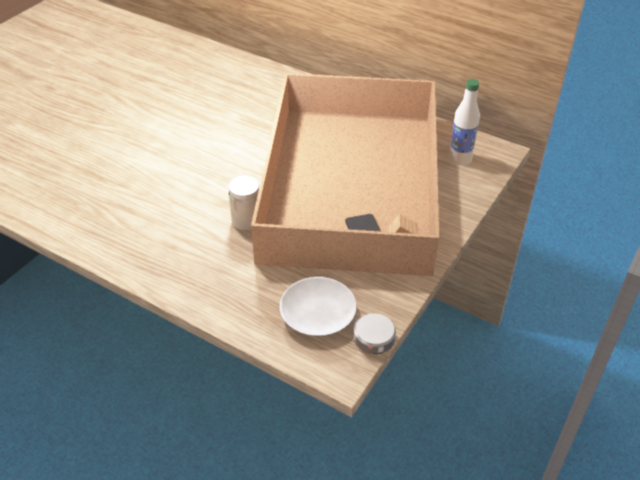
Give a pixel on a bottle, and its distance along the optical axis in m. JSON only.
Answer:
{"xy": [465, 126], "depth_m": 1.895}

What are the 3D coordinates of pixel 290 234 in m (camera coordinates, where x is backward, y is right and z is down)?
(-1.650, -0.063, -0.012)

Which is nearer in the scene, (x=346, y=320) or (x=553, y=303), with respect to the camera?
(x=346, y=320)

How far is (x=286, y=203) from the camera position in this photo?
1.87m

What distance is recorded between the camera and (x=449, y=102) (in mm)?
2234

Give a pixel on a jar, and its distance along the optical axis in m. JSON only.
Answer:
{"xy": [243, 201], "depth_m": 1.737}

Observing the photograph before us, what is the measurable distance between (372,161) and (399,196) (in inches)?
5.88

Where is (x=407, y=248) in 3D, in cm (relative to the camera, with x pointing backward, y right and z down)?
(-164.8, 18.8, 1.8)

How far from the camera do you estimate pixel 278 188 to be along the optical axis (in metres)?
1.91

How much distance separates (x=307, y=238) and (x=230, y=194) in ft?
0.74

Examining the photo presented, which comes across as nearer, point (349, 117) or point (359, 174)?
point (359, 174)

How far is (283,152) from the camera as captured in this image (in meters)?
2.01

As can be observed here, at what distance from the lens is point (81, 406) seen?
8.082ft

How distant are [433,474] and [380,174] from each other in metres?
0.95

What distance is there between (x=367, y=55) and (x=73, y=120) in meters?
0.87

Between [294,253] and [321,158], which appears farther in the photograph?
[321,158]

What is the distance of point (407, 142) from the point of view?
204.4cm

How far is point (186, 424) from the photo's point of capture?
2417mm

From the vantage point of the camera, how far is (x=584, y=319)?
2727 mm
